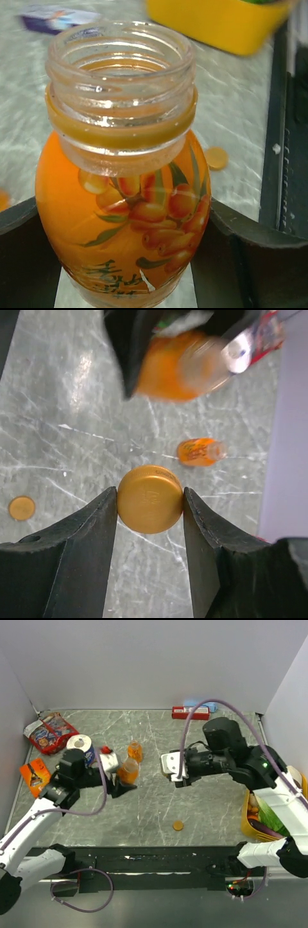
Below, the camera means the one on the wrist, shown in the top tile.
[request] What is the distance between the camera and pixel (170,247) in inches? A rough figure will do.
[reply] Pixel (170,247) sits about 3 inches away.
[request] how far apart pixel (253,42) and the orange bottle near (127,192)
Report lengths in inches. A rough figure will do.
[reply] My estimate is 21 inches.
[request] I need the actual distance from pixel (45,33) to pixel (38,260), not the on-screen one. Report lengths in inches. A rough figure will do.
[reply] About 24 inches.
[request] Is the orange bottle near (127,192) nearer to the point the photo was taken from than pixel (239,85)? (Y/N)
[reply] Y.
